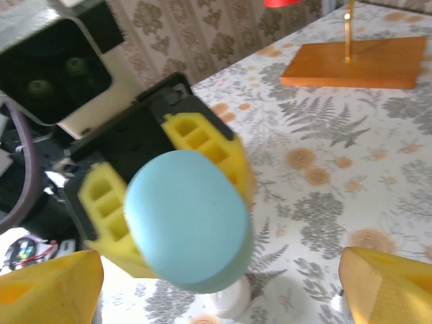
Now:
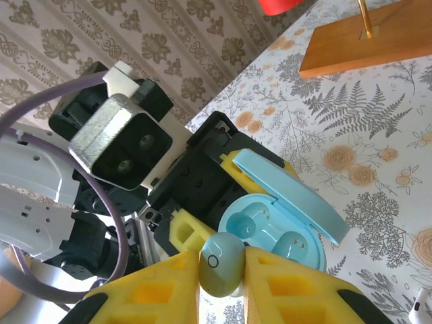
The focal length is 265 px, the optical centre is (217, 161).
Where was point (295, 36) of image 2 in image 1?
[283, 48]
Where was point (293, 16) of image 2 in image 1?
[285, 32]
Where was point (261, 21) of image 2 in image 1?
[255, 28]
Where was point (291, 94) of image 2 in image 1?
[268, 95]
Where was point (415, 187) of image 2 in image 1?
[361, 193]
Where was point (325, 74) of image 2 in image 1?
[303, 85]
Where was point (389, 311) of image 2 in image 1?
[315, 297]
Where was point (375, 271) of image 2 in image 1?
[311, 260]
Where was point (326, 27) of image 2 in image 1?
[313, 45]
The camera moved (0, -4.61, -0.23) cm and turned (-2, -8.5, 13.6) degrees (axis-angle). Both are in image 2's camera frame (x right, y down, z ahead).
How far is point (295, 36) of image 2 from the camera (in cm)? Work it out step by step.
Match in image 1: (283, 48)
Lens distortion: small
With the camera's turn undone = (283, 48) rotated by (2, 8.5, -13.6) degrees = (296, 14)
Disparity in y = 14 − 36 = -22 px
Pixels from centre = 14 − 161 = -147 px
Depth = (focal length × move down − pixels from centre × move ahead) / disparity = (265 × (-4.61) − (-147) × (-0.23)) / (-22) = (-1221.65 − 33.81) / (-22) = -1255.46 / (-22) = 57.1 cm
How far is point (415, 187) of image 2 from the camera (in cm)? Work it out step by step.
Match in image 1: (361, 193)
Lens distortion: small
With the camera's turn undone = (361, 193) rotated by (2, 8.5, -13.6) degrees = (419, 143)
Disparity in y = 143 − 187 = -44 px
Pixels from centre = 143 − 161 = -18 px
Depth = (focal length × move down − pixels from centre × move ahead) / disparity = (265 × (-4.61) − (-18) × (-0.23)) / (-44) = (-1221.65 − 4.14) / (-44) = -1225.79 / (-44) = 27.9 cm
